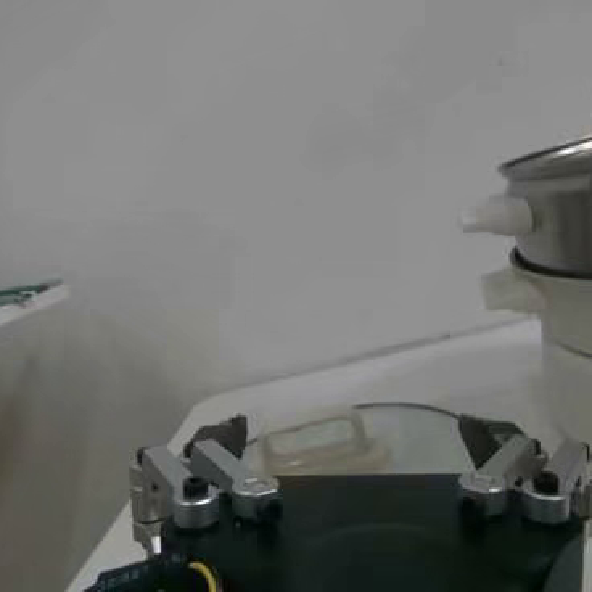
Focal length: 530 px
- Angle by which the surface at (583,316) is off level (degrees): 84 degrees
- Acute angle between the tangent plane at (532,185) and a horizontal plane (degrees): 83 degrees
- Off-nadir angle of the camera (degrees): 79 degrees
